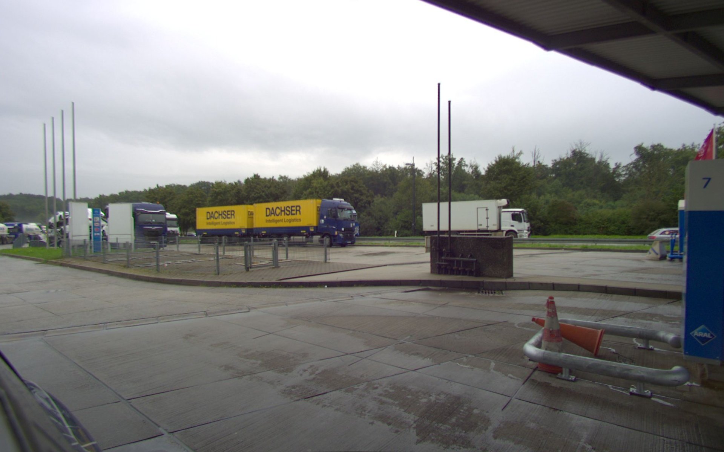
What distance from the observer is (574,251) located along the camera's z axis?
880 inches

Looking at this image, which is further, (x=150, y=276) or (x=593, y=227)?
(x=593, y=227)

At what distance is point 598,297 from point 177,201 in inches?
3041

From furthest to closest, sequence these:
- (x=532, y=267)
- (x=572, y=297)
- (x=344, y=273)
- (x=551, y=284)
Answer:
1. (x=532, y=267)
2. (x=344, y=273)
3. (x=551, y=284)
4. (x=572, y=297)

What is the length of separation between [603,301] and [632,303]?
457mm

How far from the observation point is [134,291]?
9.71 metres

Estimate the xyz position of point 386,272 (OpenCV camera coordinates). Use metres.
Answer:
(0.92, 1.41, 11.39)

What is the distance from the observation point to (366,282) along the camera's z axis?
950 centimetres

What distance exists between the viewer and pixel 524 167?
44.4 m

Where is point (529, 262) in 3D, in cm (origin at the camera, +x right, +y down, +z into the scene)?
(738, 156, 1601)

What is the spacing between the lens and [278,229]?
34.1 meters

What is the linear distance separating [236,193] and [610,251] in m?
52.4

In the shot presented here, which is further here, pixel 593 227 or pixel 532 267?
pixel 593 227

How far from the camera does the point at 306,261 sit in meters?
15.5

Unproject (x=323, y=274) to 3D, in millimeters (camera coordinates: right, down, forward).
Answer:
(-971, 1412, 11024)

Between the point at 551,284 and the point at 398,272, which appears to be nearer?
the point at 551,284

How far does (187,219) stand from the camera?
6766 cm

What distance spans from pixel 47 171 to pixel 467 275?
34.5 meters

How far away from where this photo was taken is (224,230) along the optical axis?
37.9 meters

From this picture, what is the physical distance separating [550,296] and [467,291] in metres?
1.93

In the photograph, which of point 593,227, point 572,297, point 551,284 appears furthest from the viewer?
point 593,227

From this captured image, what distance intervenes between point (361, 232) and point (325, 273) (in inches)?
1558

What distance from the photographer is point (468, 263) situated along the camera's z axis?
10127mm
